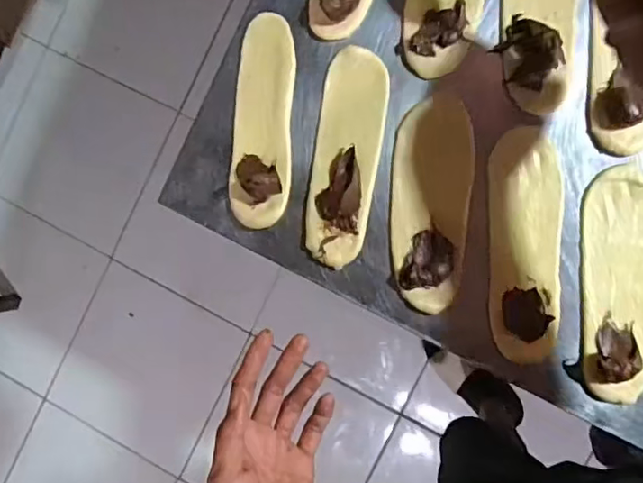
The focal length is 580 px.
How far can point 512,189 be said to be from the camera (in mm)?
528

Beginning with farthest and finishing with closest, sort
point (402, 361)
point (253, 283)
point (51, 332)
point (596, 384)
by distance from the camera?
point (253, 283), point (51, 332), point (402, 361), point (596, 384)

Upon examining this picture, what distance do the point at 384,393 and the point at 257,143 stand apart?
38.64 inches

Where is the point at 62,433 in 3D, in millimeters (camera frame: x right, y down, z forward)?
(-680, 505, 1519)

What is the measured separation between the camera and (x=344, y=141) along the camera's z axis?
54.8 cm

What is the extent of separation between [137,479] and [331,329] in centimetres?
66.4

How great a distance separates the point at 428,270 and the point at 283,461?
20.7 cm

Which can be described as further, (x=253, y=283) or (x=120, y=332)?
(x=253, y=283)

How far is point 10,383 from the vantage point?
1.52m

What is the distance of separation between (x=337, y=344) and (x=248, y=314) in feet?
1.17

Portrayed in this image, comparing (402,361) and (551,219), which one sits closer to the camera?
(551,219)

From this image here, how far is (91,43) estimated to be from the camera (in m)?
1.50

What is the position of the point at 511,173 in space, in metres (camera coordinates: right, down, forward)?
(0.173, -0.062, 0.529)

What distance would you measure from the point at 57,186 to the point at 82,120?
199 millimetres

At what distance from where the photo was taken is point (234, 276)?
5.479 feet

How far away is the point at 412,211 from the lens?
1.763 feet

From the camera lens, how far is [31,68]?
1492 millimetres

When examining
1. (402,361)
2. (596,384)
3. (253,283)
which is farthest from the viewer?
(253,283)

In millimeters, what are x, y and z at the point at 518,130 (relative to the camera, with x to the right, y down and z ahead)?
(178, -101, 527)

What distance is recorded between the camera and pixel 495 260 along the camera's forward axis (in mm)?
528

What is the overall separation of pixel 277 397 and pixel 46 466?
4.355 feet

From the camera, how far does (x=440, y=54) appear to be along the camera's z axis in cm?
53.3

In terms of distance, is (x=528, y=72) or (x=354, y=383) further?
(x=354, y=383)
